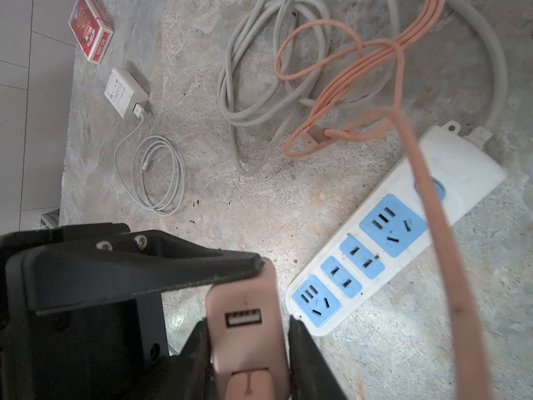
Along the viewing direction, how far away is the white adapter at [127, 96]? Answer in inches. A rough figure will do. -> about 14 in
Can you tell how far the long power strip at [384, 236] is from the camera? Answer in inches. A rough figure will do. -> about 8 in
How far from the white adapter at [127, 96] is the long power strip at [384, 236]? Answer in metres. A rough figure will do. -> about 0.36 m
